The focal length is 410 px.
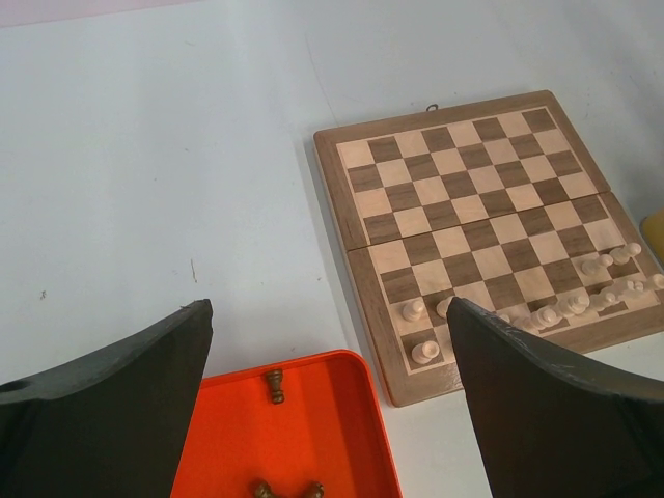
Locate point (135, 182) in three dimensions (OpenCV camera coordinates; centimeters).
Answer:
(-21.2, -7.4, 42.6)

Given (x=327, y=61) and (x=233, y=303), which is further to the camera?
(x=327, y=61)

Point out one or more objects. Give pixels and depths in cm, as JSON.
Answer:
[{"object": "red tray", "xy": [291, 435], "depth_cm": 33.9}]

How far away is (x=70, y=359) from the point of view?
356 millimetres

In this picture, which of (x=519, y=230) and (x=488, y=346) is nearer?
(x=488, y=346)

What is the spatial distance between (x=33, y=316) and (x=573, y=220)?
0.525 metres

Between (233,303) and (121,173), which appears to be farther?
(121,173)

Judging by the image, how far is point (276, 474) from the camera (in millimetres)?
328

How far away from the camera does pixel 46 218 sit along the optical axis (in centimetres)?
40.6

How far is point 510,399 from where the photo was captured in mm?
97

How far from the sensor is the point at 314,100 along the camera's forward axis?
479 mm

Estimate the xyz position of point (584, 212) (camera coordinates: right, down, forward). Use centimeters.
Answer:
(25.3, -4.0, 40.8)

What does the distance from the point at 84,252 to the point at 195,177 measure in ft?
0.429

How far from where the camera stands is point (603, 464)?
0.214 ft

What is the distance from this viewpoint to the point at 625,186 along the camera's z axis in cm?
45.4

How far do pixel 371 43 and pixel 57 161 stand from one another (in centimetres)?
39.6

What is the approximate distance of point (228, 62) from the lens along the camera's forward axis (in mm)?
495

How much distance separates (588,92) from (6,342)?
0.691 metres
